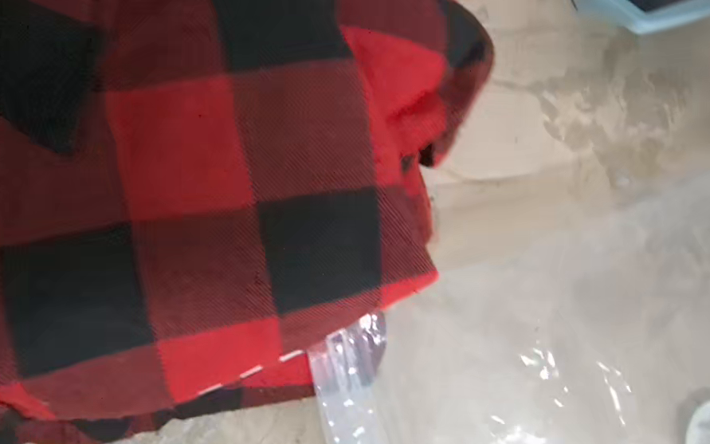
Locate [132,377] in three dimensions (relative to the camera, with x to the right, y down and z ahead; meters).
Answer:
(-0.067, 0.044, 0.162)

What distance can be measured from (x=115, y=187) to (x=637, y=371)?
311mm

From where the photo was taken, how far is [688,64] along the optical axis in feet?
1.222

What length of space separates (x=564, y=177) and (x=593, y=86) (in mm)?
63

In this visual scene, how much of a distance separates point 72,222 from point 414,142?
0.353 feet

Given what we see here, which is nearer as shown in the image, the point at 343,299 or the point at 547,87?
the point at 343,299

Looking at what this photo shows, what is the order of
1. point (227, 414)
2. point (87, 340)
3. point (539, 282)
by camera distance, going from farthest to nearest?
point (539, 282), point (227, 414), point (87, 340)

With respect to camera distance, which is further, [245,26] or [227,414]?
[227,414]

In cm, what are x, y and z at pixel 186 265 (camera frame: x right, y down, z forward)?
(-4.9, 1.2, 15.8)

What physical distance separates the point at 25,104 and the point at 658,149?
14.03 inches

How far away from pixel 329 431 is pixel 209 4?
0.187 meters

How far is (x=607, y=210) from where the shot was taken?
335mm

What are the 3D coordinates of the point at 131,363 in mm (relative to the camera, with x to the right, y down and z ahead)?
(-67, 40, 160)

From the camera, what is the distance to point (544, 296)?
312mm

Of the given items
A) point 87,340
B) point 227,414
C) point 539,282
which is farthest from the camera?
point 539,282

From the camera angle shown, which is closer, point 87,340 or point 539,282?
point 87,340

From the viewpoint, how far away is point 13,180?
0.519 feet

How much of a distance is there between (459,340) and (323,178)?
16.4 centimetres

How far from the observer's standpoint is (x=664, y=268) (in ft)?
1.120

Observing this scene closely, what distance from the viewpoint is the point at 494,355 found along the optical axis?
0.297 meters

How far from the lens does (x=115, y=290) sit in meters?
0.155

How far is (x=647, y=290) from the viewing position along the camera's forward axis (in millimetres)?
335

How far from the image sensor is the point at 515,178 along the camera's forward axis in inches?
12.50
